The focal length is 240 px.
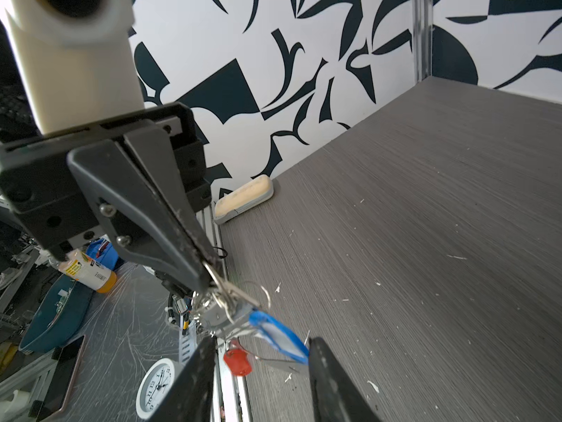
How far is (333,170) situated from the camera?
61.3 cm

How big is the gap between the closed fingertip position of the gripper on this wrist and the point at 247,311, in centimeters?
1.4

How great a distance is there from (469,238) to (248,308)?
0.417 metres

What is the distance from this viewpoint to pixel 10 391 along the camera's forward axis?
0.562 m

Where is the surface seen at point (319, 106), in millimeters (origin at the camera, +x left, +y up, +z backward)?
(-110, 286, -706)

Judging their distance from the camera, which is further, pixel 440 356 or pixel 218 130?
pixel 218 130

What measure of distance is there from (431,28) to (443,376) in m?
0.755

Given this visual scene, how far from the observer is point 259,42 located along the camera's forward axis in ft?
1.867

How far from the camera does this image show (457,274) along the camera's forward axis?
0.359 metres

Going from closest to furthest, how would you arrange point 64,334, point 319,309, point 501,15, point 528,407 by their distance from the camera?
1. point 528,407
2. point 319,309
3. point 501,15
4. point 64,334

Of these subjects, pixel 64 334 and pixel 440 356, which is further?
pixel 64 334

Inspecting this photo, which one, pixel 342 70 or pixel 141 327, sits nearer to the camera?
pixel 141 327

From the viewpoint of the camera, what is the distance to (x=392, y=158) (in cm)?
55.6

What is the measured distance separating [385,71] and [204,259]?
0.803 m

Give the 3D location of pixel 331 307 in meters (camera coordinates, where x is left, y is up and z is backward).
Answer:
(-0.081, -0.150, -0.396)

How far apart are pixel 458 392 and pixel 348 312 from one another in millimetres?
143

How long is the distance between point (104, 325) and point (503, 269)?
82.9cm

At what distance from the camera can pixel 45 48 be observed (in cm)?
8.4

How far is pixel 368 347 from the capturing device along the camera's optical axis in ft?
1.122

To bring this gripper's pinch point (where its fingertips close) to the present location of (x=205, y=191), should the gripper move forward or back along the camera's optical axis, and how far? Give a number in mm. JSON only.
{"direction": "forward", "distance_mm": 79}

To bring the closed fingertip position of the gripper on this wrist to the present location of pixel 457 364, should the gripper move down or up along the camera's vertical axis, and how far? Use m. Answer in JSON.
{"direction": "down", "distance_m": 0.121}

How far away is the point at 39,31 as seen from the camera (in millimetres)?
70

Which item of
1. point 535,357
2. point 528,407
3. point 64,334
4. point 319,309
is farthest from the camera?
point 64,334

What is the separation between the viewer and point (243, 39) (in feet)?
1.820

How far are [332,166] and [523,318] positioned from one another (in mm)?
424

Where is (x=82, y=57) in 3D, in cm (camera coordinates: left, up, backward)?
(8.5, 6.1, -9.5)

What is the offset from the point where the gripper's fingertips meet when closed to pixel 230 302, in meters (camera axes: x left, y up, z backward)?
(0.012, 0.016, -0.001)
